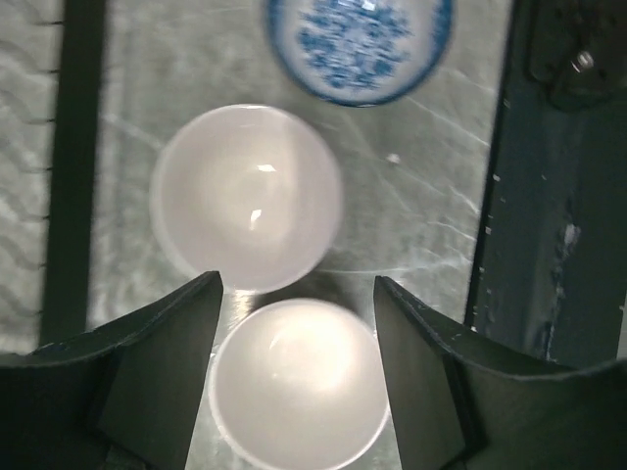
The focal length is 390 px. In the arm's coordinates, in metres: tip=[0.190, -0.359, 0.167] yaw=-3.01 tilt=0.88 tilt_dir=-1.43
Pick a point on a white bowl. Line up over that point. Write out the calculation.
White bowl: pixel (247, 186)
Where the gripper would land: (305, 265)
Offset right in the image ≈ -0.048 m
Offset up in the image ≈ 0.058 m
Image right, in the arm's axes = (cos(yaw), sin(yaw)) = (cos(-3.01), sin(-3.01)) = (-0.991, -0.131)
Image up, in the arm's axes = (-sin(yaw), cos(yaw)) = (0.131, -0.991)
Move = offset right · image right + offset up · image up = -0.048 · (-0.991, -0.131) + 0.058 · (0.131, -0.991) = (0.055, -0.051) m
Target = tip + move = (0.190, -0.359) + (0.055, -0.051) = (0.245, -0.410) m
Length of the move = √(0.055² + (-0.051)²) = 0.075 m
Lined up already (within 0.02 m)? 0.075 ≥ 0.02, so no
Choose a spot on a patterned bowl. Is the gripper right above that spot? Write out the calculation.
Patterned bowl: pixel (358, 53)
Where the gripper would land: (305, 265)
Offset right in the image ≈ 0.036 m
Offset up in the image ≈ 0.157 m
Image right, in the arm's axes = (cos(yaw), sin(yaw)) = (cos(-3.01), sin(-3.01)) = (-0.991, -0.131)
Image up, in the arm's axes = (-sin(yaw), cos(yaw)) = (0.131, -0.991)
Move = offset right · image right + offset up · image up = 0.036 · (-0.991, -0.131) + 0.157 · (0.131, -0.991) = (-0.015, -0.160) m
Target = tip + move = (0.190, -0.359) + (-0.015, -0.160) = (0.175, -0.519) m
Length of the move = √((-0.015)² + (-0.160)²) = 0.161 m
Lined up (within 0.02 m)? 0.161 ≥ 0.02, so no
